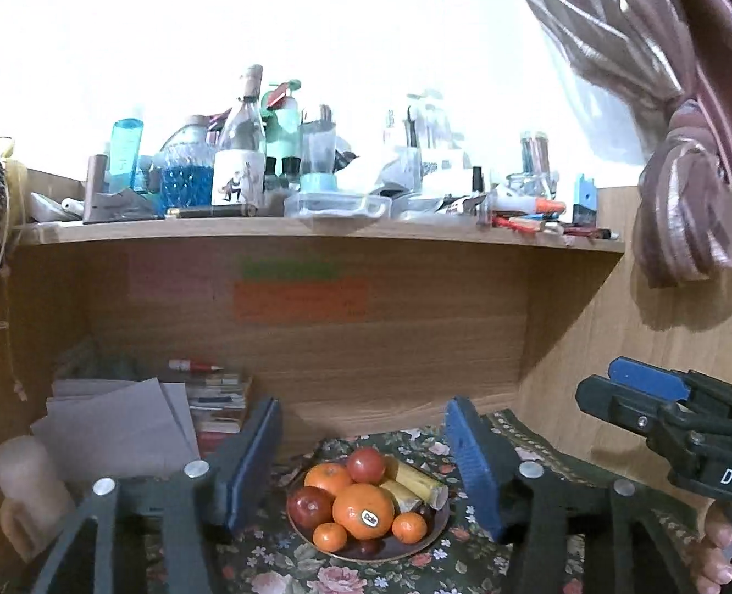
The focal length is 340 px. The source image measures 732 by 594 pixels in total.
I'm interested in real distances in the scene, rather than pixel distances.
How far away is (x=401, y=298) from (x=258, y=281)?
221 millimetres

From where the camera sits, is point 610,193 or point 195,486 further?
point 610,193

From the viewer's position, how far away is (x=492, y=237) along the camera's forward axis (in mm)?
318

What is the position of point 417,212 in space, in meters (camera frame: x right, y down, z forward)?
(0.047, -0.079, 0.306)

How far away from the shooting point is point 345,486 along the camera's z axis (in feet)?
1.138

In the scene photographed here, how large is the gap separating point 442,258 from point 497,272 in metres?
0.112

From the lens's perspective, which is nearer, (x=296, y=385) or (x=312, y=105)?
(x=312, y=105)

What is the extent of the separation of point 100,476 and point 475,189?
0.552 meters

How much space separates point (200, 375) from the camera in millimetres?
445

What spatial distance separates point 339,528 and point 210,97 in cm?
60.4

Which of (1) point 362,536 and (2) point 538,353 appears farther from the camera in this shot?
(2) point 538,353

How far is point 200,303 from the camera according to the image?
1.503 feet

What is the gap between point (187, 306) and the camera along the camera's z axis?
17.87 inches

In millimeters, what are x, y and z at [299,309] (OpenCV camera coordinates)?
(-98, 18, 497)

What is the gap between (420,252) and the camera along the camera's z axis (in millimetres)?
527

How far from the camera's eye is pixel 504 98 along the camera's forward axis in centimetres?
53.9

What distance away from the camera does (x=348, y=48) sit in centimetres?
46.0

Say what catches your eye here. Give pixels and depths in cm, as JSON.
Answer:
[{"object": "plate", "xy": [433, 536], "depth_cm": 29.1}]
